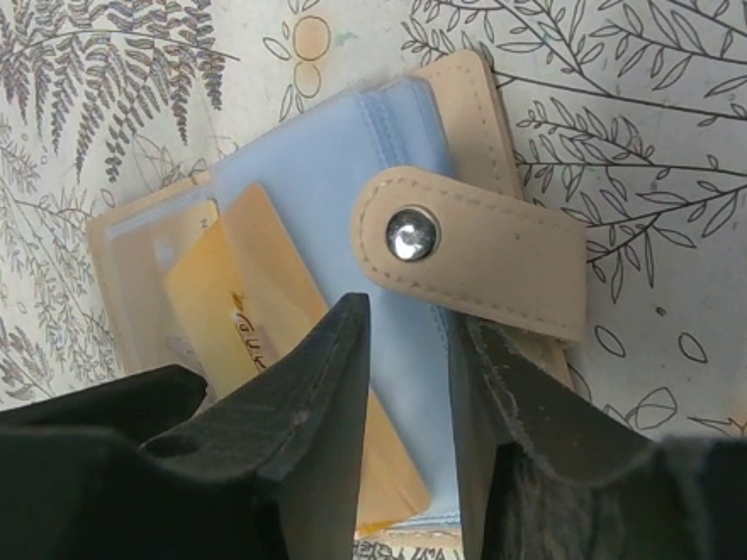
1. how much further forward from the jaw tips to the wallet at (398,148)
3.0 centimeters forward.
